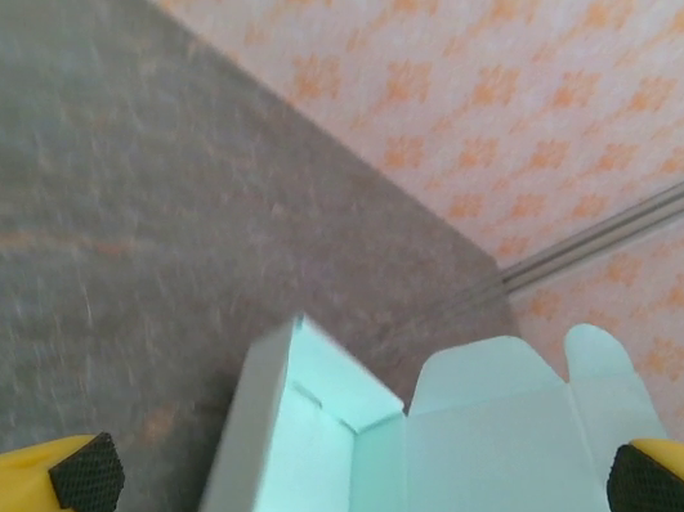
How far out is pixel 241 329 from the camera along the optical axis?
1.066 ft

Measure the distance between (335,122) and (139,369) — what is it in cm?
37.0

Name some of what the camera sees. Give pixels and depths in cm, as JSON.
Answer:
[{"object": "box", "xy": [379, 466], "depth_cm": 30.1}]

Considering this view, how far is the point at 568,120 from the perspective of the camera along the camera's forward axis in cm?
58.4

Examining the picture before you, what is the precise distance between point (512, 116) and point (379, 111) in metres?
0.15

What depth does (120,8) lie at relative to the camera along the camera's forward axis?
38.6 centimetres

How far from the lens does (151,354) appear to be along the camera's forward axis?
0.27 metres

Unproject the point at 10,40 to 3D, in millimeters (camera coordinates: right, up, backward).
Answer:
(-188, 123, -298)

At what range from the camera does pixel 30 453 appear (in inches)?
3.26

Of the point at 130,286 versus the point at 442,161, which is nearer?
the point at 130,286

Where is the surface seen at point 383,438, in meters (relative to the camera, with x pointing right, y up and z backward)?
(0.026, -0.115, -0.315)

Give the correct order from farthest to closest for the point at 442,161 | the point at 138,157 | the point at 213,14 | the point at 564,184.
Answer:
the point at 564,184, the point at 442,161, the point at 213,14, the point at 138,157

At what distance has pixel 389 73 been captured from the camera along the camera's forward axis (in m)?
0.51

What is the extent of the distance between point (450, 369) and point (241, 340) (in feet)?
0.45

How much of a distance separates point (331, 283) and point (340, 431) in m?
0.14

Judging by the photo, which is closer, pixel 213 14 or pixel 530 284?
pixel 213 14

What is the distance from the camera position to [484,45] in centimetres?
49.6

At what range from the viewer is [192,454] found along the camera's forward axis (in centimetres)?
25.9
